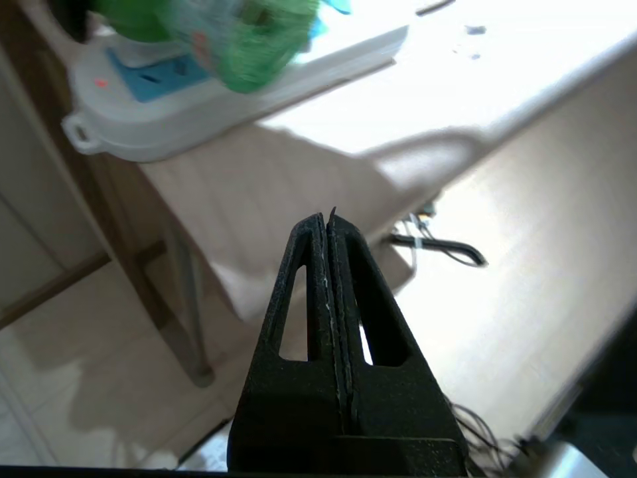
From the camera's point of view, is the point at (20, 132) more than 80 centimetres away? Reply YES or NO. NO
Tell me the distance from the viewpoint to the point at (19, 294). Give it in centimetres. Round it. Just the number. 79
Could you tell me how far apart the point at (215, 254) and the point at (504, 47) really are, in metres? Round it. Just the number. 0.28
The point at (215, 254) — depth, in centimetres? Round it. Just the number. 21
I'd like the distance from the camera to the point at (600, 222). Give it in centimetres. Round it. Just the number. 134
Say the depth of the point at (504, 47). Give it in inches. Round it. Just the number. 13
